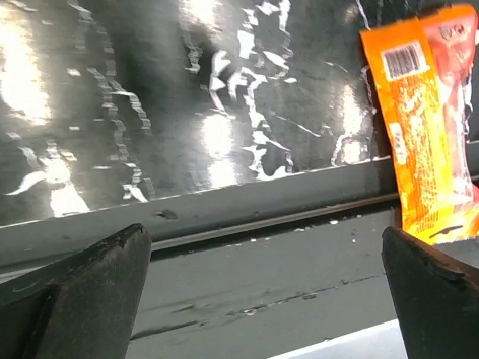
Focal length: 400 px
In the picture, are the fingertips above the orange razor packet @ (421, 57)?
no
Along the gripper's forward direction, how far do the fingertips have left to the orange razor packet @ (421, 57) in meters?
0.135
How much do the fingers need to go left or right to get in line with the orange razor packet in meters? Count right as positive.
0.092
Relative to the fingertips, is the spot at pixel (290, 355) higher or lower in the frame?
lower
